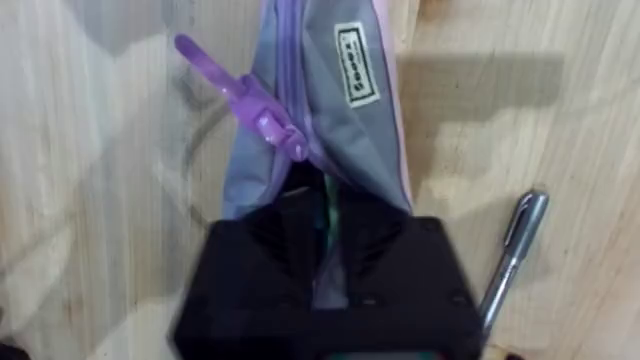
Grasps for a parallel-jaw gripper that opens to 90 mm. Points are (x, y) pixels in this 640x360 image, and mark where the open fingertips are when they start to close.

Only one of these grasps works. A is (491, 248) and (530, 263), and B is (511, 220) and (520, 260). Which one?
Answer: A

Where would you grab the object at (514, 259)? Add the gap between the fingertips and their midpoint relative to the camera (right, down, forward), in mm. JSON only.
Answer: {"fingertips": [[485, 253], [534, 265]], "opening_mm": 33, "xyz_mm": [125, 57, 246]}

